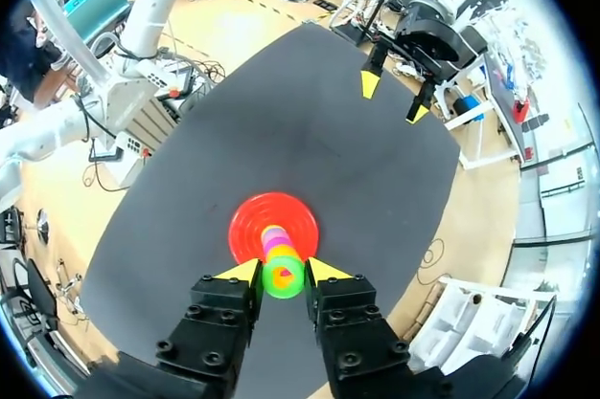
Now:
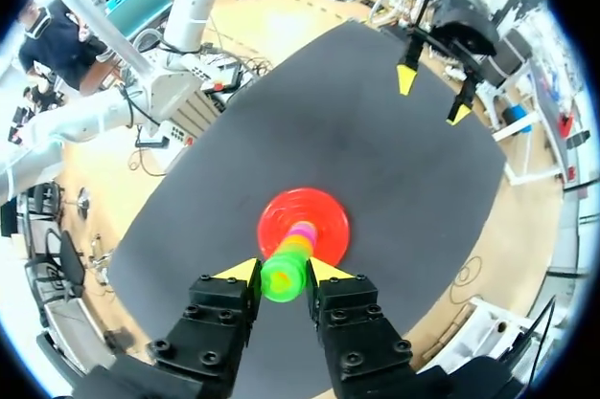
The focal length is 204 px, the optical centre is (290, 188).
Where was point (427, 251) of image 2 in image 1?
[394, 240]
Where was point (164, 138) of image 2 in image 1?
[118, 150]
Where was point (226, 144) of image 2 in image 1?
[187, 154]
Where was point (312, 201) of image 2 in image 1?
[279, 205]
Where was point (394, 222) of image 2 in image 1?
[359, 217]
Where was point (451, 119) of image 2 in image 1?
[411, 118]
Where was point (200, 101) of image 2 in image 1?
[155, 109]
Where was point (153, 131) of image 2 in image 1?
[109, 144]
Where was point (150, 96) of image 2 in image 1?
[106, 106]
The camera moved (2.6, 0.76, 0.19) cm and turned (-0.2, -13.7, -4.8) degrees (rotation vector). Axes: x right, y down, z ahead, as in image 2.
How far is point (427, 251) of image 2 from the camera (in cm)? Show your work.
Match in image 1: (394, 240)
Lens distortion: too large to triangulate
Depth ≈ 34.9 cm
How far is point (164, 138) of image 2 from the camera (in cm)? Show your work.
Match in image 1: (118, 150)
Lens distortion: too large to triangulate
Depth ≈ 88.3 cm
